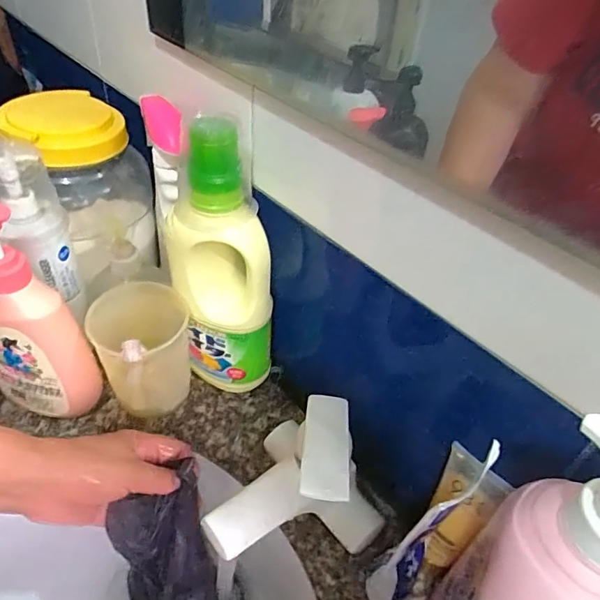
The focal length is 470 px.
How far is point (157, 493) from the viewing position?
15.38 inches

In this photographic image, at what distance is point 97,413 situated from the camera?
480 mm

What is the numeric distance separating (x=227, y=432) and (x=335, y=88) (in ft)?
1.604

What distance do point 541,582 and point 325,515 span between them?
21.4 cm

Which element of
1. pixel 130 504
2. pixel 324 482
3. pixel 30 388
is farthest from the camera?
pixel 30 388

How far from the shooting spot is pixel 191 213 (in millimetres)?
393

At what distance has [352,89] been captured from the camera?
661 millimetres

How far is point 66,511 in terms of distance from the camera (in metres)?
0.362

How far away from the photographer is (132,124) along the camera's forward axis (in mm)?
531

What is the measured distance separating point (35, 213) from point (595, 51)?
23.93 inches

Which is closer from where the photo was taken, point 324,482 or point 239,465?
point 324,482

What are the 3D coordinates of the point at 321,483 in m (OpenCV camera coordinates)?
(0.014, 0.122, 0.317)

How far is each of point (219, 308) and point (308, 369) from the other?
0.121 m

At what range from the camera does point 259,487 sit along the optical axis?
385 millimetres

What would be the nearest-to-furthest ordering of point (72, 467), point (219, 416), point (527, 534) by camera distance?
point (527, 534) → point (72, 467) → point (219, 416)

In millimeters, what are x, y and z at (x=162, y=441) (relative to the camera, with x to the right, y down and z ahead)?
(-119, 122, 412)

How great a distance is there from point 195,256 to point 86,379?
0.158 metres

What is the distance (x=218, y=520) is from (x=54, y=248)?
0.933ft

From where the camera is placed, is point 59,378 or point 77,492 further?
point 59,378

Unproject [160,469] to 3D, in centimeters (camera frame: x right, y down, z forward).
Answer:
(-11.7, 14.2, 39.8)

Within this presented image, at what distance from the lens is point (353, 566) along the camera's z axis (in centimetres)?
39.4

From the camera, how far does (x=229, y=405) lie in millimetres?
503

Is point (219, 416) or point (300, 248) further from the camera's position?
point (219, 416)
